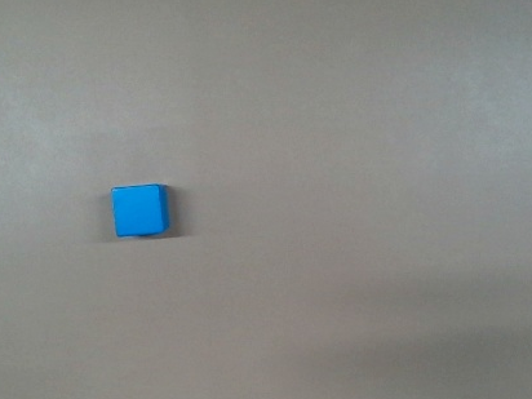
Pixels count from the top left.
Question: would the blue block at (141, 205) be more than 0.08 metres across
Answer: Nope.

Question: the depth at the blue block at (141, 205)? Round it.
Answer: The camera is 0.50 metres from the blue block at (141, 205).

